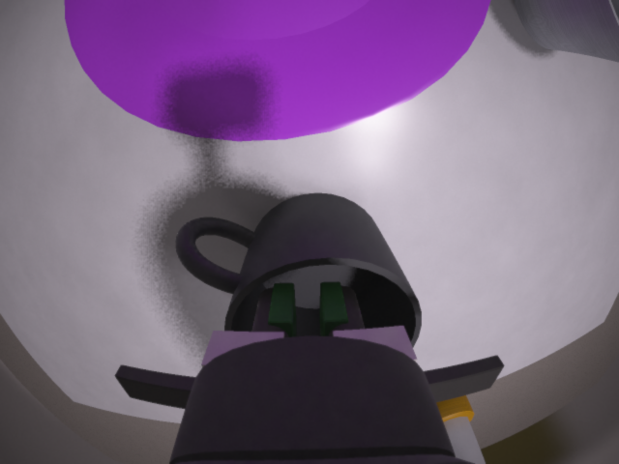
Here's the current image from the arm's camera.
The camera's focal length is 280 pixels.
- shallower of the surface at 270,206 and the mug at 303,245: The mug at 303,245
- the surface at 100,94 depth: 13.0 centimeters
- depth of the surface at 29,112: 12.5 centimeters
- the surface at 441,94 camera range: 13.9 centimeters
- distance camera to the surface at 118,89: 11.4 centimeters
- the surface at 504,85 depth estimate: 13.4 centimeters
